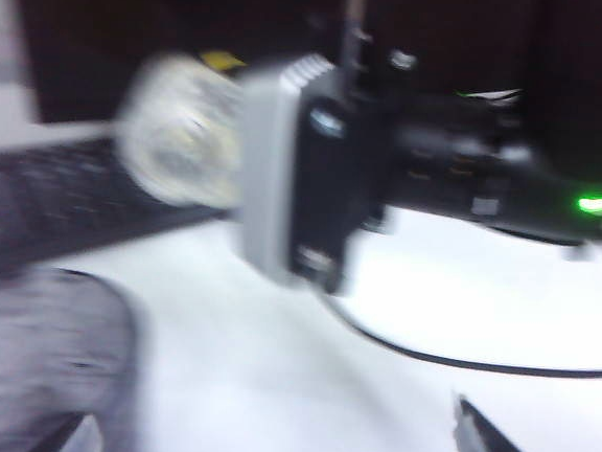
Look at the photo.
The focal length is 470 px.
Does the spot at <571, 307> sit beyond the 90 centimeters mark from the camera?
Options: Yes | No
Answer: No
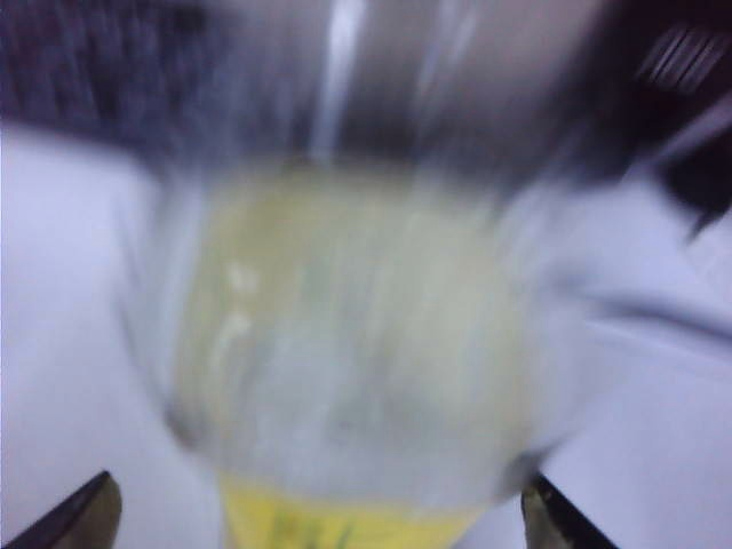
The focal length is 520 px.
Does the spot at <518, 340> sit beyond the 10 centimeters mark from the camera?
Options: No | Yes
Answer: Yes
